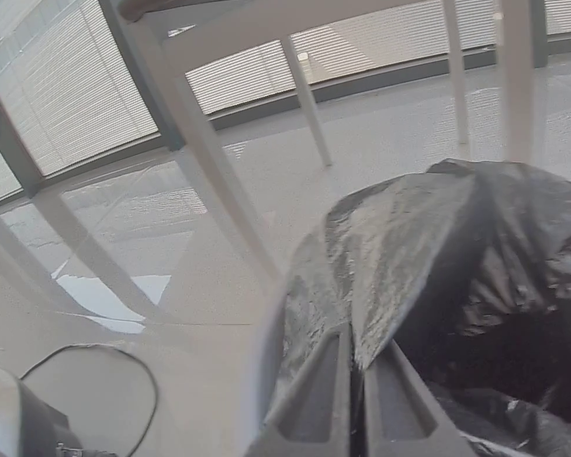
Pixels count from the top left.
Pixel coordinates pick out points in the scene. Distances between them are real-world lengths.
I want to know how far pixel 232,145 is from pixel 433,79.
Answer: approx 77.7 cm
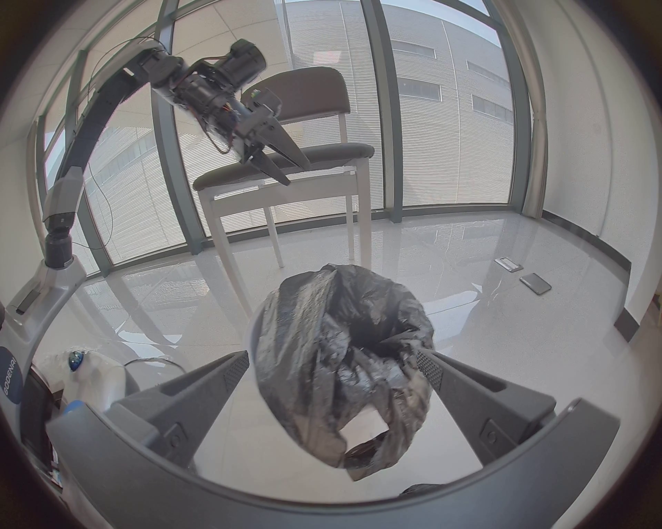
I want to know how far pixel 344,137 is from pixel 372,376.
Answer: approx 71.2 cm
